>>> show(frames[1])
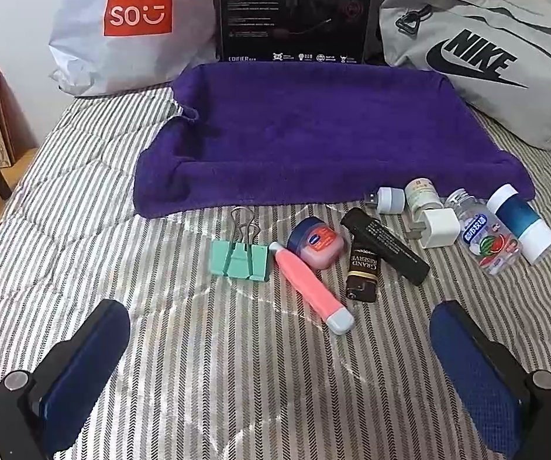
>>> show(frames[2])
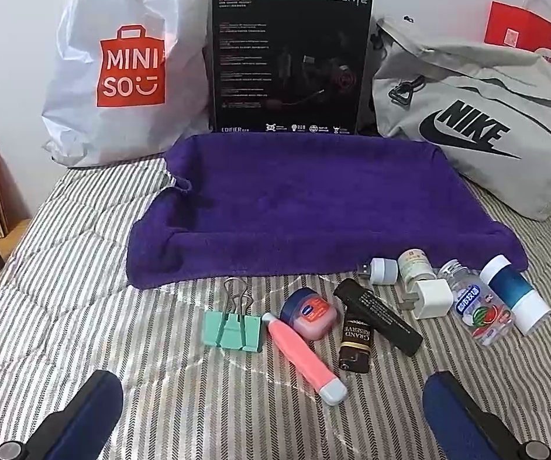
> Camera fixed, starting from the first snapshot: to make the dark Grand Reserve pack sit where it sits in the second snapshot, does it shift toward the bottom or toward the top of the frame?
toward the bottom
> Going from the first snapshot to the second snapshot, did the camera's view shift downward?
no
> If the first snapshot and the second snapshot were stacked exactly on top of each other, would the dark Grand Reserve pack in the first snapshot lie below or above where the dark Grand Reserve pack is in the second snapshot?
above
